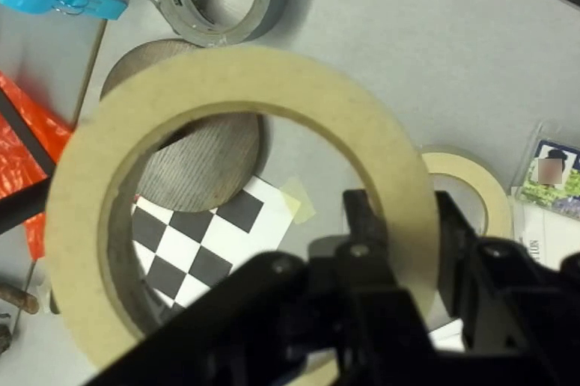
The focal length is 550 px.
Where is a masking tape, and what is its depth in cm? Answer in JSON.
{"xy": [444, 164], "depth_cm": 45.4}
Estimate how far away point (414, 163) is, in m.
0.150
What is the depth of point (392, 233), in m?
0.149
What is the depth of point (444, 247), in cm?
14.0
